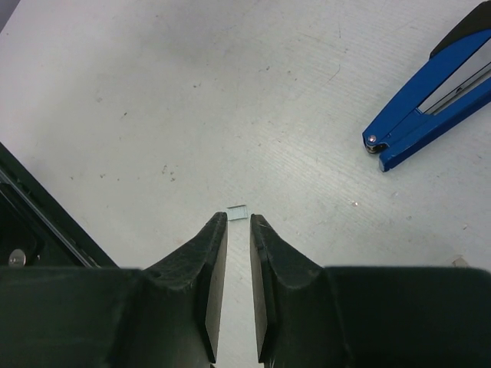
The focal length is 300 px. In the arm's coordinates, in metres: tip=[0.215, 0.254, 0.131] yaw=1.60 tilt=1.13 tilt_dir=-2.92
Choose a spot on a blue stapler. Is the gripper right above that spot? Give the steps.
Blue stapler: pixel (450, 87)
Where the gripper would land: (293, 234)
Offset right in the image ≈ 0.130 m
Offset up in the image ≈ 0.108 m
Image right, in the arm's axes = (cos(yaw), sin(yaw)) = (cos(1.60), sin(1.60)) = (-0.029, 1.000)
Image up, in the arm's axes = (-sin(yaw), cos(yaw)) = (-1.000, -0.029)
Move = offset right · image right + offset up · image up = 0.130 · (-0.029, 1.000) + 0.108 · (-1.000, -0.029) = (-0.112, 0.127) m
Goal = tip + move = (0.215, 0.254) + (-0.112, 0.127) = (0.103, 0.381) m
Distance to move = √((-0.112)² + 0.127²) = 0.169 m
Lined up (within 0.02 m)? 0.169 ≥ 0.02, so no
